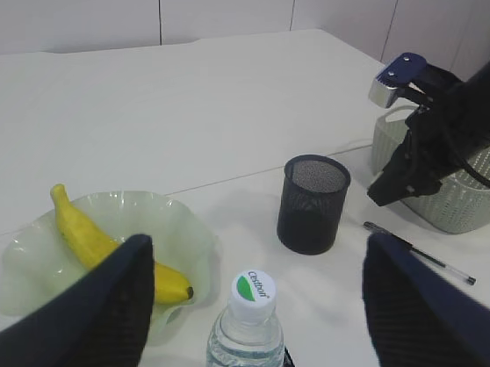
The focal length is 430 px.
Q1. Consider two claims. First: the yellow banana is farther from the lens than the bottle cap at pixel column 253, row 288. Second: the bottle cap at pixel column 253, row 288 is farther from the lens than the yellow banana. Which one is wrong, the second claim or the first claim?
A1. the second claim

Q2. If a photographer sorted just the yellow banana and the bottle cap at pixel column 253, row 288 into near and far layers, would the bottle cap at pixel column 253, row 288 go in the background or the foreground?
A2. the foreground

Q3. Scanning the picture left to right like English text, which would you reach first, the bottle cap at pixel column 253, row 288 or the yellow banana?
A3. the yellow banana

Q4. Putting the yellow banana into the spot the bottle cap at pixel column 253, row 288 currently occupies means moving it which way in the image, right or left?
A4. right

